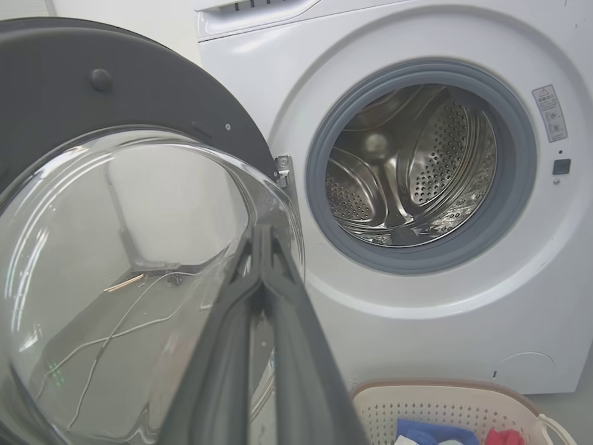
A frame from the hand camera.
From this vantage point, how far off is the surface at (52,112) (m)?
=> 0.198 meters
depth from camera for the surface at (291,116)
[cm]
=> 46.1 centimeters
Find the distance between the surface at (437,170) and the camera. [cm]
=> 82.8 centimeters
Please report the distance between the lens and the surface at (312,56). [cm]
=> 41.3 centimeters
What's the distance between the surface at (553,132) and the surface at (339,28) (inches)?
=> 13.2 inches
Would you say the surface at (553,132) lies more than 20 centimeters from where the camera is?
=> yes
